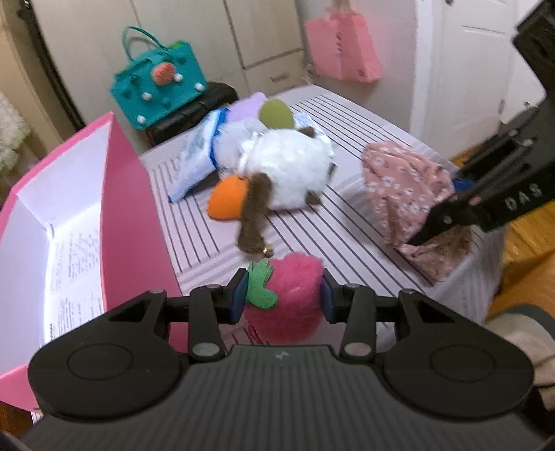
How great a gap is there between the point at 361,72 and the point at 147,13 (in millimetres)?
804

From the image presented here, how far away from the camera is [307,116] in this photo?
1.019 feet

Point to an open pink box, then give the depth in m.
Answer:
[125,194], 0.178 m

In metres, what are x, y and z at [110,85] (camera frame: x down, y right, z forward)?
(-0.471, -0.616, 0.706)

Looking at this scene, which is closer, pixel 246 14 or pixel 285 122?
pixel 285 122

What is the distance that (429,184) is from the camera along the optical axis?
144 mm

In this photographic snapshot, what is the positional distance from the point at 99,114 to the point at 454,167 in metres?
1.054

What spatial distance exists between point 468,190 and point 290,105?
1.061 ft

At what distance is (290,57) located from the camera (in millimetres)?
1074

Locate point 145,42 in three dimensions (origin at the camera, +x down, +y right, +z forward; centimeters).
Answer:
(-62.2, -48.4, 68.8)

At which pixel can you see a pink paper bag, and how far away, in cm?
(342, 45), 78.4 cm

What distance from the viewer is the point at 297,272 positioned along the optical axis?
0.126 m

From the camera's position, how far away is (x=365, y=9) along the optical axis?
2.096 ft

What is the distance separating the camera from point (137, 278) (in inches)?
5.06

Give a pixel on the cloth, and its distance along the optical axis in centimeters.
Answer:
(402, 187), 14.7 centimeters

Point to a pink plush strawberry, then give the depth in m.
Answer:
(291,301), 0.118 m

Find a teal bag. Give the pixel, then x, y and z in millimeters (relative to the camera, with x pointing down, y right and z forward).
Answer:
[156,83], at (-404, -378, 654)

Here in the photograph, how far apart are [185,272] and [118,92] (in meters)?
0.704

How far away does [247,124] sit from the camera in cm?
25.6

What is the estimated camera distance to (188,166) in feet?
0.897

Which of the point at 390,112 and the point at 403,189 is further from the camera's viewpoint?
the point at 390,112

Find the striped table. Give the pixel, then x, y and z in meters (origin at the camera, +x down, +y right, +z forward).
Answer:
(347, 115), at (-0.142, 0.095, 0.339)

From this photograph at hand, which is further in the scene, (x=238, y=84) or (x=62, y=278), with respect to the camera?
(x=238, y=84)
